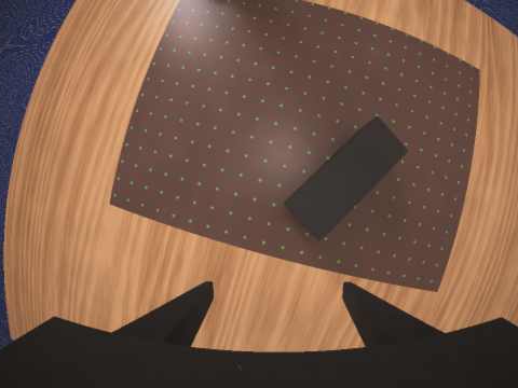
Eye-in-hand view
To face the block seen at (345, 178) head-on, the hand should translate 2.1 inches to the right and 2.2 inches up.
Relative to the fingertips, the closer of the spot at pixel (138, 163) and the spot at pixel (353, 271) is the spot at pixel (353, 271).
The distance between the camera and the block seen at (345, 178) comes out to 8.1 inches.
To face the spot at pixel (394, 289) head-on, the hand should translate 4.9 inches to the right and 2.3 inches down.
